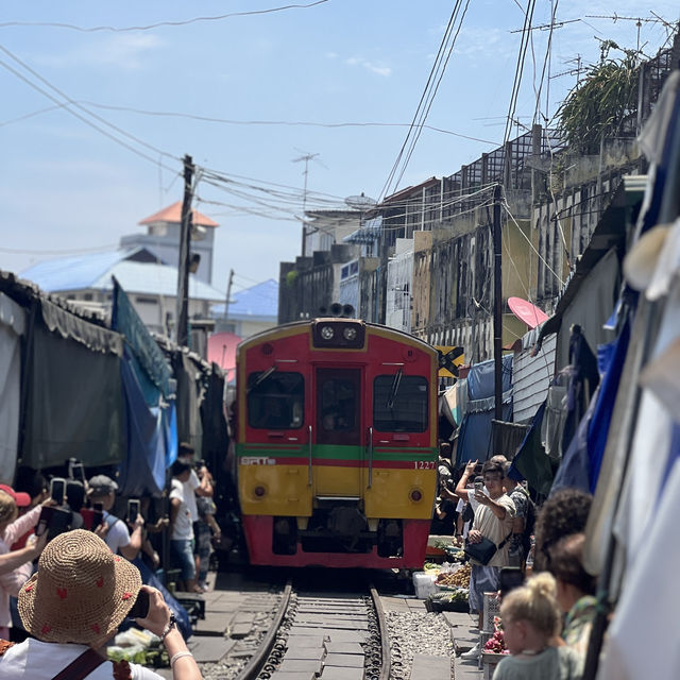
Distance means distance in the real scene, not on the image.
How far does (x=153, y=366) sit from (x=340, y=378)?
315cm

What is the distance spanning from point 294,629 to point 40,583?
8478mm

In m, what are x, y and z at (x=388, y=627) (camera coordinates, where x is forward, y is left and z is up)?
(11.26, -0.47, -2.82)

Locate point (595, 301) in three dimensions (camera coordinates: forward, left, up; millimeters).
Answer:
(5422, -1209, 183)

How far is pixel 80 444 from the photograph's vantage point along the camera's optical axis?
8.99 meters

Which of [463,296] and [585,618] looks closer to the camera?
[585,618]

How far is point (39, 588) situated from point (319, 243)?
16348 millimetres

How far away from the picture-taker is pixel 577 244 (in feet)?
37.2

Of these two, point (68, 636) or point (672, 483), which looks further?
point (68, 636)

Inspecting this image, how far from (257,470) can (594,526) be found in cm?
1138

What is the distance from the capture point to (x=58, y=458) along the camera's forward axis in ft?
27.7

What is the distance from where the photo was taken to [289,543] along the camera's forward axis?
13852 mm

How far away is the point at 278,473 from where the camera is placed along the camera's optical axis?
13562 millimetres

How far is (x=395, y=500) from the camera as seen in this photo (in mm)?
13562

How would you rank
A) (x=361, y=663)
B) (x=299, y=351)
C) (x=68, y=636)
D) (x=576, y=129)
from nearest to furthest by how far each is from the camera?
1. (x=68, y=636)
2. (x=361, y=663)
3. (x=576, y=129)
4. (x=299, y=351)

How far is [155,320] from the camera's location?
75875 mm

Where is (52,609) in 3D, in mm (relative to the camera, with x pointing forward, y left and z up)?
(3189, 800, -750)

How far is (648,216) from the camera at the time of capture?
9.19 feet

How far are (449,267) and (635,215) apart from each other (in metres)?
9.57

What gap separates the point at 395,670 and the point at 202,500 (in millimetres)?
4720

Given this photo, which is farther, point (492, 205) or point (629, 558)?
point (492, 205)

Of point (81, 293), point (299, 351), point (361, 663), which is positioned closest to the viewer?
point (361, 663)

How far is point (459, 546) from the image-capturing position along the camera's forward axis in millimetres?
14836
